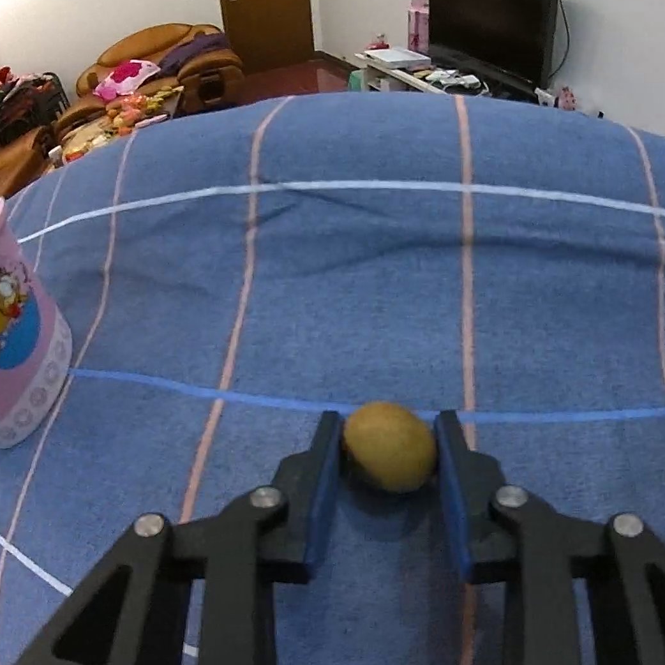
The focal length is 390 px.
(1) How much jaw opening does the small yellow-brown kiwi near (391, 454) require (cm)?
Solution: 2.3 cm
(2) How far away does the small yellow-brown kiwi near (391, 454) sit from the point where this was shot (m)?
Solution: 0.102 m
